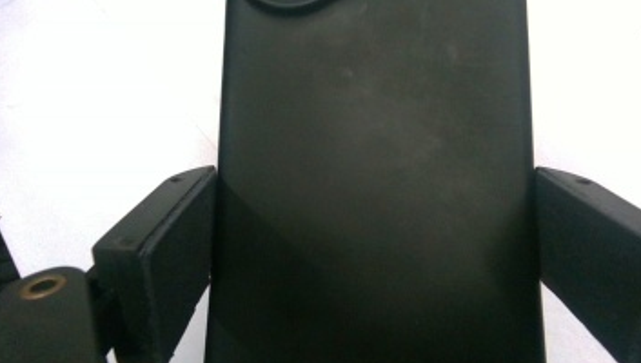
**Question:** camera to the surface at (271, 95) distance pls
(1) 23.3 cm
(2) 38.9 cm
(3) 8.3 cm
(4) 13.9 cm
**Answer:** 3

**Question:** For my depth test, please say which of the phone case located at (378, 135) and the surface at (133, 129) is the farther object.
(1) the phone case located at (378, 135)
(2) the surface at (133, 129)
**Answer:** 2

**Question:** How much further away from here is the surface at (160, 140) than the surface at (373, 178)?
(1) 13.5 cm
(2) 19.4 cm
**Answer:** 1

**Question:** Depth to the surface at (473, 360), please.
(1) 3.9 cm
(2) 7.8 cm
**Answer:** 2

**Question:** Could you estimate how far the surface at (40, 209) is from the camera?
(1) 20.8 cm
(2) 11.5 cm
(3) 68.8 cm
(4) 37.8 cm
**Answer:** 1

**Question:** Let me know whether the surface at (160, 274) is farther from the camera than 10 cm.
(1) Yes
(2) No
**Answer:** 2

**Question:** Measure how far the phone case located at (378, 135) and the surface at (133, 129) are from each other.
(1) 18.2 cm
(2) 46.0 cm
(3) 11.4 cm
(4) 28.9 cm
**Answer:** 1

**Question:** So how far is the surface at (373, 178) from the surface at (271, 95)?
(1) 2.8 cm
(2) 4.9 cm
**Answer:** 1

